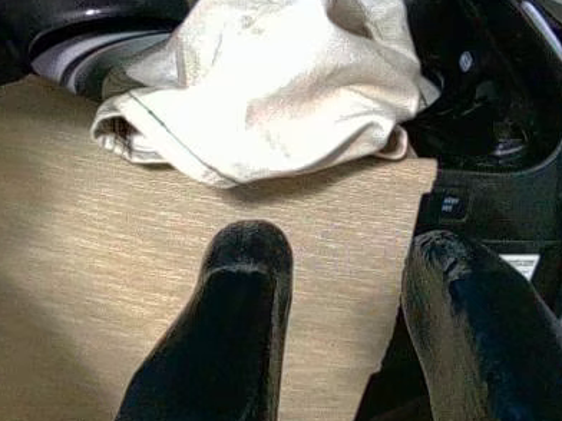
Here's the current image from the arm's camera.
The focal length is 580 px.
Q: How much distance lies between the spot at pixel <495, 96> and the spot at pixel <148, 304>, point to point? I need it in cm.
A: 31.9
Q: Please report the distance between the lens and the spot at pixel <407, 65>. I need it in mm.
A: 355
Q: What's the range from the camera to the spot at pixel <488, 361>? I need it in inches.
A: 2.5
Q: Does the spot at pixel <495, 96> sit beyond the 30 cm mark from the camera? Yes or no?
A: Yes
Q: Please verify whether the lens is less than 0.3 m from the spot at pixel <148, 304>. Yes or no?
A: No
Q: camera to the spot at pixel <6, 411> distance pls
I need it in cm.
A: 48.3
